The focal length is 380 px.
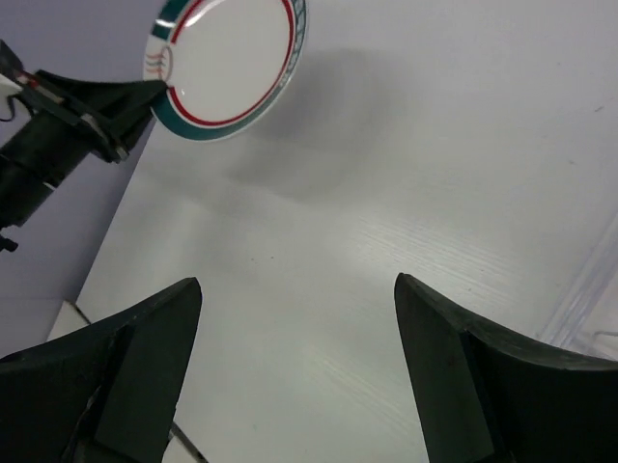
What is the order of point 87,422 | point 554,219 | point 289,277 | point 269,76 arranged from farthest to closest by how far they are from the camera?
point 289,277 > point 269,76 > point 554,219 > point 87,422

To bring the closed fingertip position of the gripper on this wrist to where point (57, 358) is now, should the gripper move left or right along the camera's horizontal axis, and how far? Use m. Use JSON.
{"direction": "left", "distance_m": 0.043}

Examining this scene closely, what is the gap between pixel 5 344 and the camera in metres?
0.671

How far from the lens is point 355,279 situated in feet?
1.336

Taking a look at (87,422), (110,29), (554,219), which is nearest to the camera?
(87,422)

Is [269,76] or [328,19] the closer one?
[269,76]

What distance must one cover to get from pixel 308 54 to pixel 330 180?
20.0cm

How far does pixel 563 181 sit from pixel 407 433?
0.260 meters

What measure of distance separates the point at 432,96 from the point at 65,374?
0.422 metres

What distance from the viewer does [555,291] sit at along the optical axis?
1.009 feet

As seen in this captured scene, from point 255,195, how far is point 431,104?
0.810 feet

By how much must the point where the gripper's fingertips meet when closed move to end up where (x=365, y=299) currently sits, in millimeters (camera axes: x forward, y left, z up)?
(246, -62, -48)

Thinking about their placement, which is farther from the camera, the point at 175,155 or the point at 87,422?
the point at 175,155

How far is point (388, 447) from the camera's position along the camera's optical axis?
348mm

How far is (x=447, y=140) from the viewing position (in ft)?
1.275

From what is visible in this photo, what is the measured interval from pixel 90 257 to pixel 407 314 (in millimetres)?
745

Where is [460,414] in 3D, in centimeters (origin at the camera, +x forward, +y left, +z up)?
(8.5, -3.4, -4.1)

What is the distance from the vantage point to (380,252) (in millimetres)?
398

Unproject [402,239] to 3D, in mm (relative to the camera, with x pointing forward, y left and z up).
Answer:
(389, -93, -5)

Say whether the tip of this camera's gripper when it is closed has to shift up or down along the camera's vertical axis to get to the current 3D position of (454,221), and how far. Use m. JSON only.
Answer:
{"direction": "up", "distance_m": 0.032}

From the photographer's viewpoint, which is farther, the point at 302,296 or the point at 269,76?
the point at 302,296

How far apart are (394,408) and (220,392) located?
22.4cm

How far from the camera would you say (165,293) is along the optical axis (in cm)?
12.1

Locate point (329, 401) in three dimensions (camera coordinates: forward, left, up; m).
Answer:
(0.390, -0.019, -0.172)

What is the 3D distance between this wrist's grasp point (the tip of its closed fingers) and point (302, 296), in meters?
0.293

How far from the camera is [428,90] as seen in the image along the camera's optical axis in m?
0.414

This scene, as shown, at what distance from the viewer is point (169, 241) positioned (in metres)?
0.594
